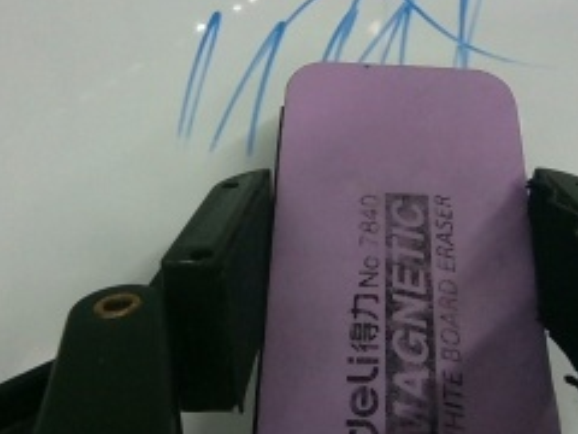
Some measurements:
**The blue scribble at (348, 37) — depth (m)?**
0.152 m

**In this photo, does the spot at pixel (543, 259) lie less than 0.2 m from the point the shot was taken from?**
yes

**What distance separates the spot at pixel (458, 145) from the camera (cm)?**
9.2 cm

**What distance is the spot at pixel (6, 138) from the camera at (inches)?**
5.8 in

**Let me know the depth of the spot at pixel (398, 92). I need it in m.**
0.097 m

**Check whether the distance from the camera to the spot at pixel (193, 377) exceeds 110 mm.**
no

